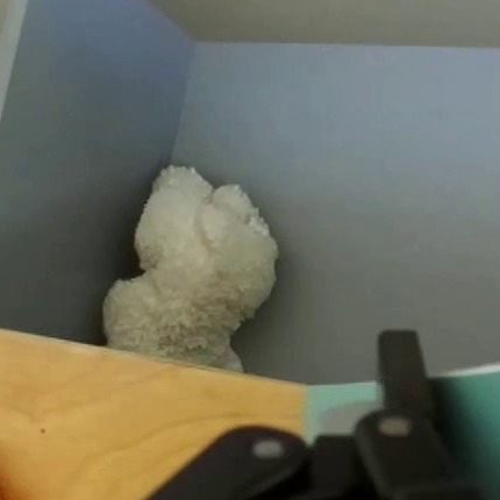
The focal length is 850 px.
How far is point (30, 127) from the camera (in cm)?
46.8
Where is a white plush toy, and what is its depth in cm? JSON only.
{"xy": [179, 307], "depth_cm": 49.1}
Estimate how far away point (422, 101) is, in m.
0.532
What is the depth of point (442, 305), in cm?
50.9
